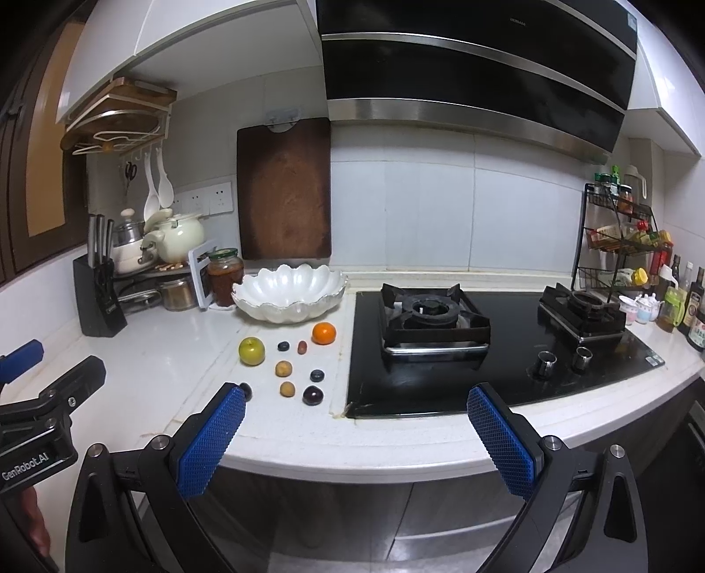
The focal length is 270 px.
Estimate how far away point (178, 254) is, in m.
0.622
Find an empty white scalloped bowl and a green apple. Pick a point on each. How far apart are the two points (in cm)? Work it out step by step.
Empty white scalloped bowl: pixel (289, 294), depth: about 72.3 cm
Green apple: pixel (252, 351), depth: about 43.3 cm
Difference in the image plane: about 10.6 cm
Depth difference = 72.3 - 43.3 = 29.0 cm
Distance = sqrt(difference in the image plane^2 + depth difference^2) = sqrt(10.6^2 + 29.0^2) = 30.9 cm
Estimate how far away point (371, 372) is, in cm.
42.9
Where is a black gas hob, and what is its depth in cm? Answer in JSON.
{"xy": [484, 347], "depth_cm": 46.4}
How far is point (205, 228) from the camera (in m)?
0.744
